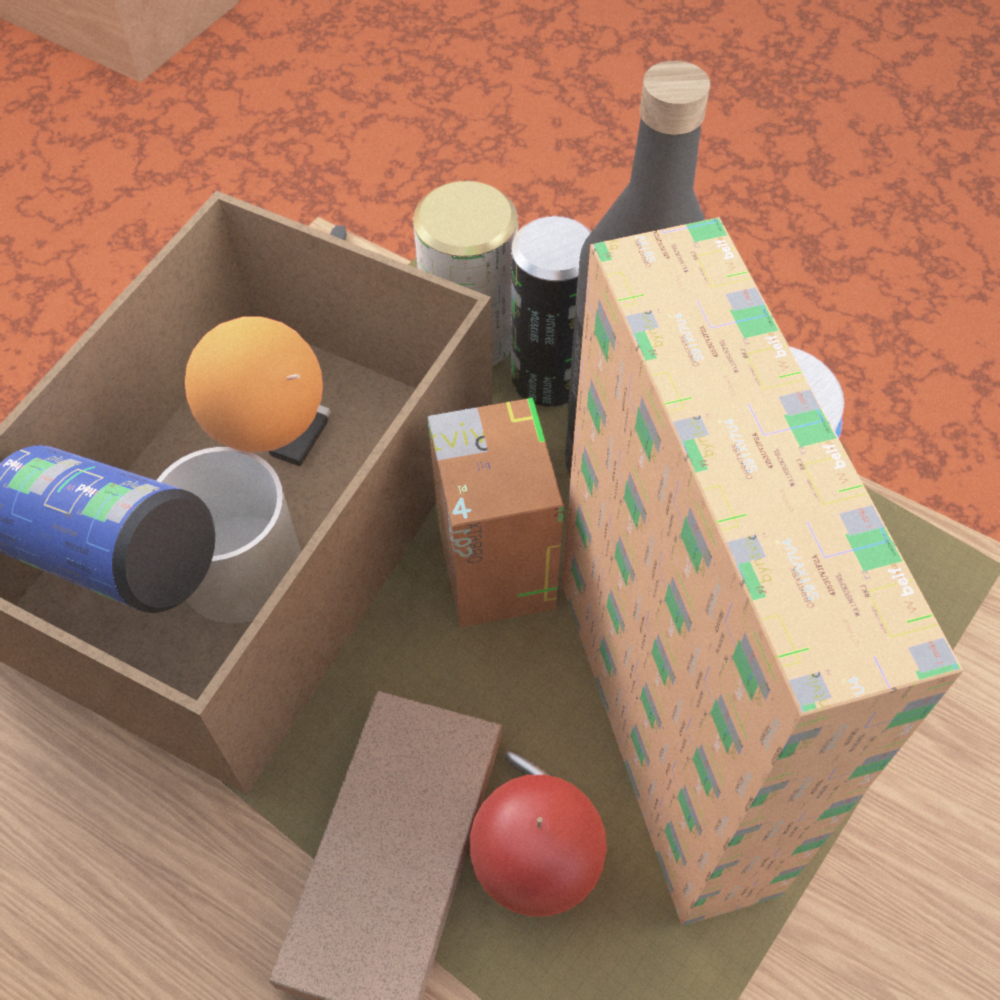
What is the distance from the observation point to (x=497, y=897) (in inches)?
23.15

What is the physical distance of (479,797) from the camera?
0.64 meters

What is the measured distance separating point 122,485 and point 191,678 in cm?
15.0

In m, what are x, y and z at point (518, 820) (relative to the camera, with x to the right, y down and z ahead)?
(0.009, 0.161, 0.583)

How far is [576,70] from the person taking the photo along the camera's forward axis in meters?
2.43

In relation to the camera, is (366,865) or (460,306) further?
(460,306)

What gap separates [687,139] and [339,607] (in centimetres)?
32.1

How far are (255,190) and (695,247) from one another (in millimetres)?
1920

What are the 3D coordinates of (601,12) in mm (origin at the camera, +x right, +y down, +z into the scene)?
(222, -1068, 2538)

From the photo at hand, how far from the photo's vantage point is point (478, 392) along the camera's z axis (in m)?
0.75

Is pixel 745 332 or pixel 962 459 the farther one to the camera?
pixel 962 459

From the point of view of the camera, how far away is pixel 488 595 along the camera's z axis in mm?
683

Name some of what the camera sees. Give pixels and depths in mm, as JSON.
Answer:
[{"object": "box", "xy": [497, 511], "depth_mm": 614}]

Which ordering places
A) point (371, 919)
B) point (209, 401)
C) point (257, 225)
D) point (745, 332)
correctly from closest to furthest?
point (745, 332) < point (371, 919) < point (209, 401) < point (257, 225)

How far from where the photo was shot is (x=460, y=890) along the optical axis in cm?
62.8

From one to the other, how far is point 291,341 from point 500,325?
0.578ft

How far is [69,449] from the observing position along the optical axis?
27.78 inches

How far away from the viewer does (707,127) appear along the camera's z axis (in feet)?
7.66
